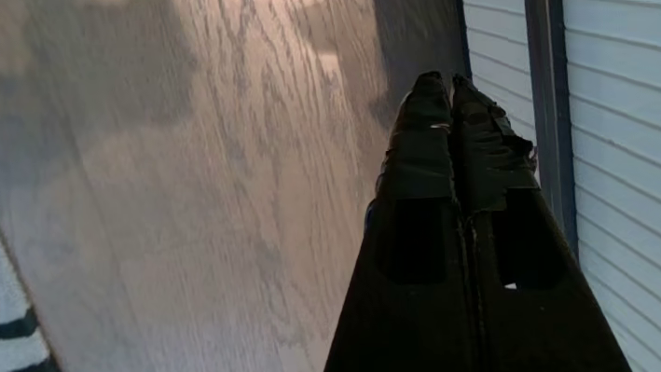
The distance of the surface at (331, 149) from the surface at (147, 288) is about 23cm.
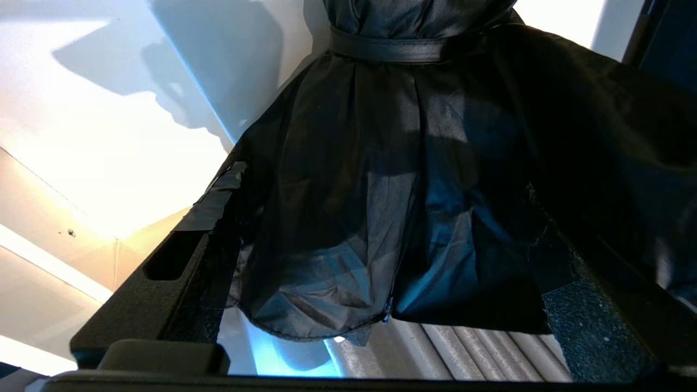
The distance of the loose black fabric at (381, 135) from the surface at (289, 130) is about 3cm.
